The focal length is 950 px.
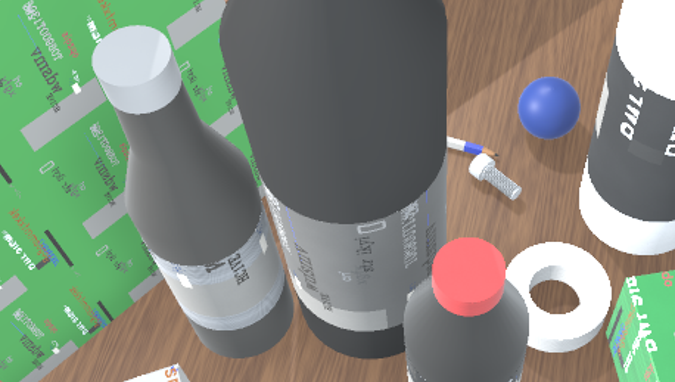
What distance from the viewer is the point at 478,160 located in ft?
1.946

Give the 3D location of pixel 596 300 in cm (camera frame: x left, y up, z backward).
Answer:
(-14.7, -6.2, -53.0)

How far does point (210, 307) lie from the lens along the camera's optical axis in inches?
19.54

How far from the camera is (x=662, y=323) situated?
0.462 m

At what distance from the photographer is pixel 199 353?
55.9 centimetres

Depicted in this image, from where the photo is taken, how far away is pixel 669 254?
0.562m

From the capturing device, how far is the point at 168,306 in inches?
22.73

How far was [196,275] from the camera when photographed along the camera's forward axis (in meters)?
0.465

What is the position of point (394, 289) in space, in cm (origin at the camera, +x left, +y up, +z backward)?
(-2.8, -5.0, -47.5)

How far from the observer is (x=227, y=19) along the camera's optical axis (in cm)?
36.6

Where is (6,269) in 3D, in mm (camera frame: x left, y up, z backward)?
(161, -39, -481)

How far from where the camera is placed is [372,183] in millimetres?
390
